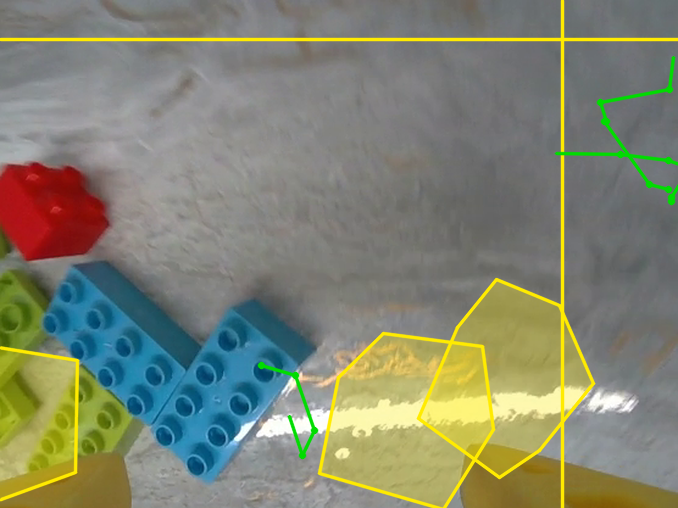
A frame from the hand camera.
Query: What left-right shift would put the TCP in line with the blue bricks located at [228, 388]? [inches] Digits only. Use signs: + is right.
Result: -0.9
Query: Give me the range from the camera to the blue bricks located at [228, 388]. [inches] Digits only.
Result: 6.6
